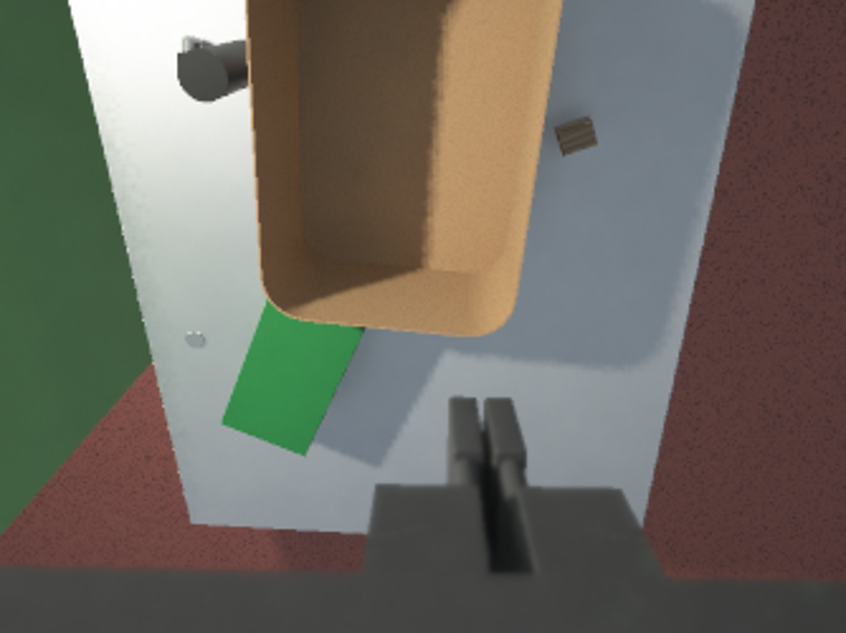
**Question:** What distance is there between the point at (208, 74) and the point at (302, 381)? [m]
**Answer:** 0.272

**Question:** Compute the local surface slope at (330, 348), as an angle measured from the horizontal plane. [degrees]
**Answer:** 0

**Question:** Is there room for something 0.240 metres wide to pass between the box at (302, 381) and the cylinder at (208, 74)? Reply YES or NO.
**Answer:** NO

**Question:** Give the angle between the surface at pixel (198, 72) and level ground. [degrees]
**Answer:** 0

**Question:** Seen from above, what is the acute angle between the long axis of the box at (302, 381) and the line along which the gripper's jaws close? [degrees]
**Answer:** 66

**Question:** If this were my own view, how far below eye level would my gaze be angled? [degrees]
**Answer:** 61

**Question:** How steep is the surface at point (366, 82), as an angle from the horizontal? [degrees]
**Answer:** 0

